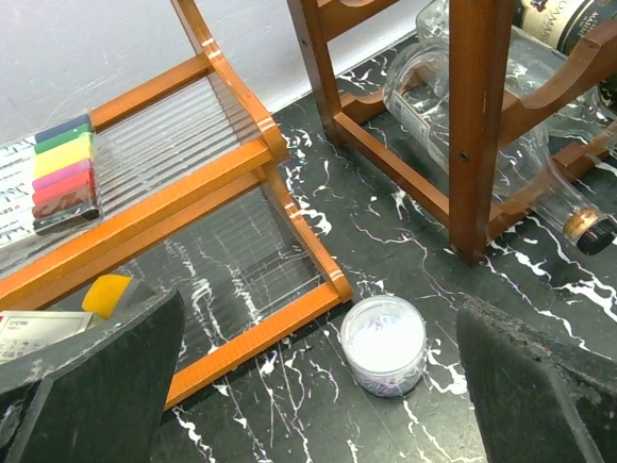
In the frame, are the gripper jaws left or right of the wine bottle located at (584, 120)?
left
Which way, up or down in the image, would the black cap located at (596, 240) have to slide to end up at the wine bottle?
up
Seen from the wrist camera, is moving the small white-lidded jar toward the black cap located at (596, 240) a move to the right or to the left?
right
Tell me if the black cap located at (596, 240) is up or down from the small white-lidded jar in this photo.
up
